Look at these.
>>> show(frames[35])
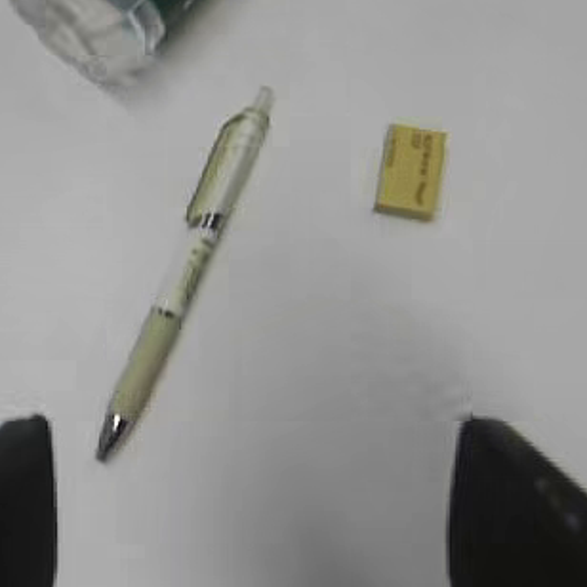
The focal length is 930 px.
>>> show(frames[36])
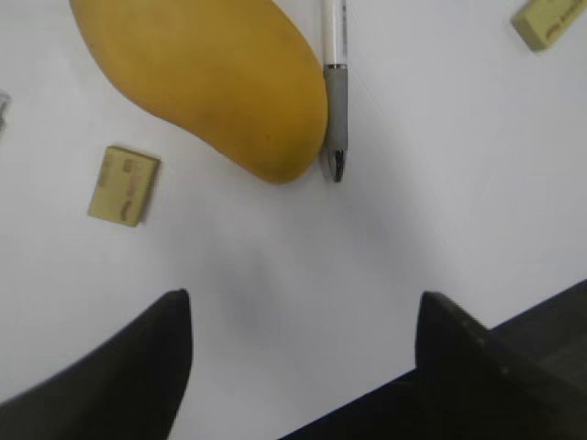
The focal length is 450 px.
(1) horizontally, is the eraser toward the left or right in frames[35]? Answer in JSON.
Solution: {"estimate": "right"}
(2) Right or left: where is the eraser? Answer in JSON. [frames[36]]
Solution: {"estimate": "left"}
